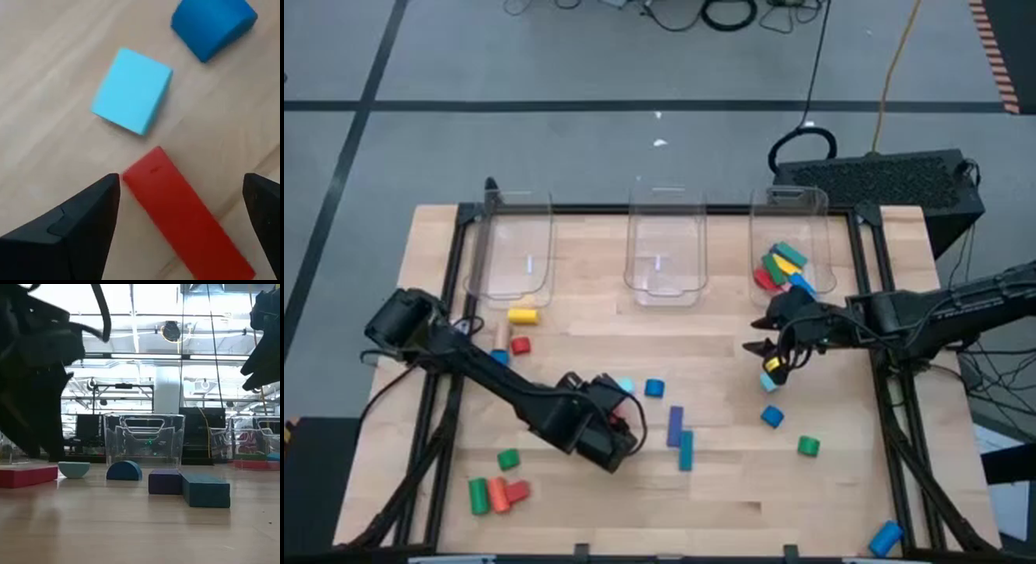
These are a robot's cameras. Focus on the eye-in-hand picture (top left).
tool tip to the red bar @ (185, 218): 1.8 cm
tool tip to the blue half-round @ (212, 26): 8.0 cm
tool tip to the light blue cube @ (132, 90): 5.0 cm
